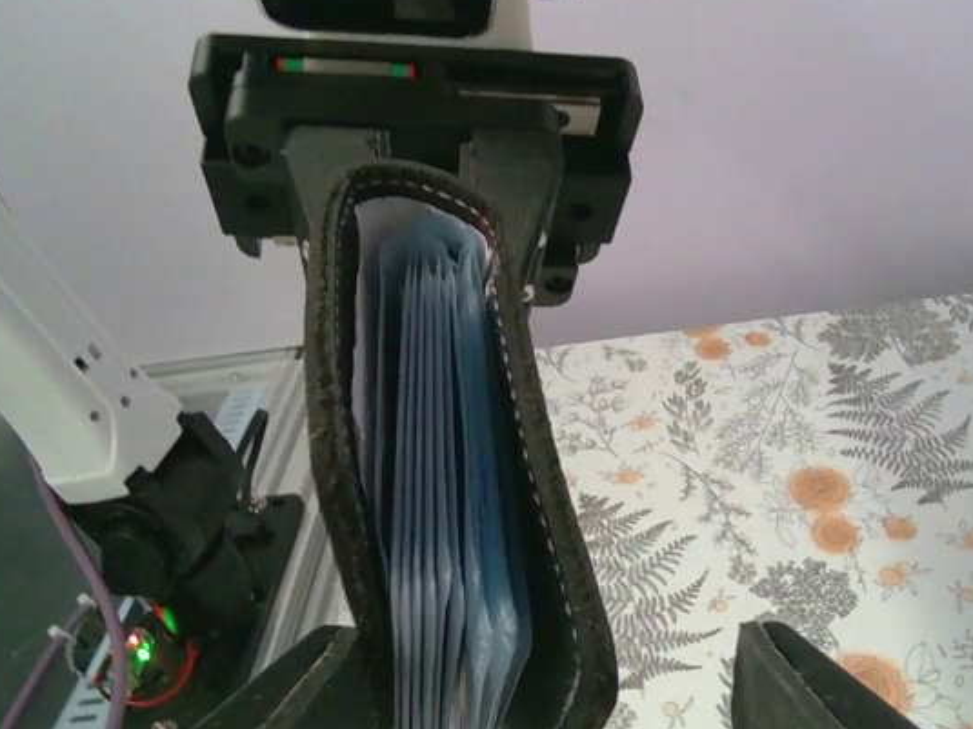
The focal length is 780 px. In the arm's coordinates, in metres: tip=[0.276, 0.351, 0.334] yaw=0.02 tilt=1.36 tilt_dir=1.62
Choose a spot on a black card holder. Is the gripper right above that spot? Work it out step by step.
Black card holder: pixel (566, 691)
Spot straight below the gripper: (561, 666)
Error right in the image ~ 0.002 m
Error up in the image ~ -0.007 m
Image right, in the arm's axes = (cos(yaw), sin(yaw)) = (cos(0.02), sin(0.02)) = (1.000, 0.020)
Image up, in the arm's axes = (-sin(yaw), cos(yaw)) = (-0.020, 1.000)
Move = error right * image right + error up * image up = 0.002 * (1.000, 0.020) + (-0.007) * (-0.020, 1.000) = (0.002, -0.007) m
Goal = tip + move = (0.276, 0.351) + (0.002, -0.007) = (0.278, 0.344) m
Length of the move = sqrt(0.002**2 + (-0.007)**2) = 0.007 m
Lined up (within 0.02 m)? 0.007 < 0.02, so yes
